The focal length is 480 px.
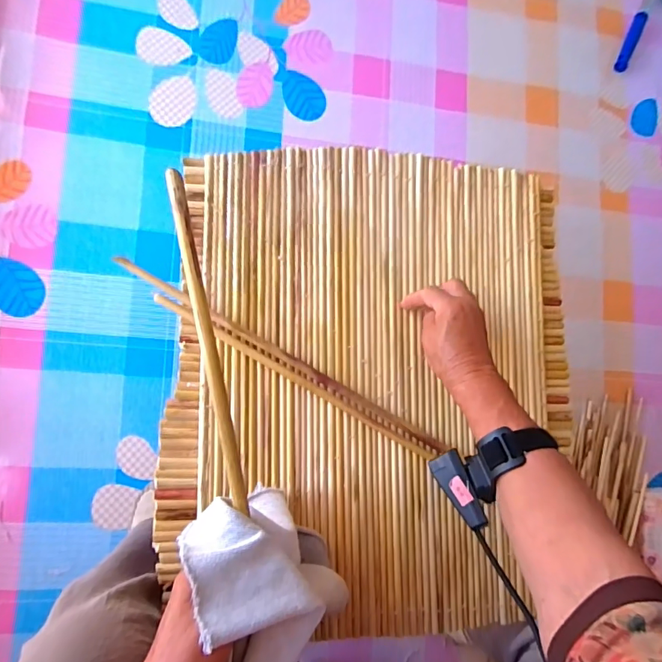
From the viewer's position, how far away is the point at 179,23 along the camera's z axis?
0.852 metres

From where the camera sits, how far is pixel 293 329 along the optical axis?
0.497 m

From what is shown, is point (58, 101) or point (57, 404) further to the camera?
point (58, 101)

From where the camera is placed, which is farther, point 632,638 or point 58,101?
point 58,101

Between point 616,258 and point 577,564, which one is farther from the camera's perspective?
point 616,258

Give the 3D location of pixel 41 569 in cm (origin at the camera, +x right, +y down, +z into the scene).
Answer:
(-40.0, 33.7, 63.1)

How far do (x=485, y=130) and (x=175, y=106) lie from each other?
52.0cm

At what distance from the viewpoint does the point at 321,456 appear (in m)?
0.466

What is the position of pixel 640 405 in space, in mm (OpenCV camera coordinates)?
(534, 134, 782)

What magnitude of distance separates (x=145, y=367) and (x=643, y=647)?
67.9 cm

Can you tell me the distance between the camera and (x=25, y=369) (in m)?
0.713

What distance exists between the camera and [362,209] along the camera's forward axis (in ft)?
1.776

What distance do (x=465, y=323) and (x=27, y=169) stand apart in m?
0.682

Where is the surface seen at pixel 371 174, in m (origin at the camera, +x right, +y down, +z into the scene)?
(0.047, -0.161, 0.549)

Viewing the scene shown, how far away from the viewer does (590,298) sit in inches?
33.80

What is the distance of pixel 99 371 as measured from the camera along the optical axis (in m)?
0.713

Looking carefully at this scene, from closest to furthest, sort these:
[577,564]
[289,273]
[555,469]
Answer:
[577,564]
[555,469]
[289,273]

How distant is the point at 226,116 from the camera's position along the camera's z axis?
83.8cm

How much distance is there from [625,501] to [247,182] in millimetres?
742

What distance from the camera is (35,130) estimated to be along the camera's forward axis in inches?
30.31

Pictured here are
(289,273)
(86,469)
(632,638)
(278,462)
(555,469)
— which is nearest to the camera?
(632,638)

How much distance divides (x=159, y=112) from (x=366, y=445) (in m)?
0.638

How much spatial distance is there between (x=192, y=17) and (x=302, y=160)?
0.478m
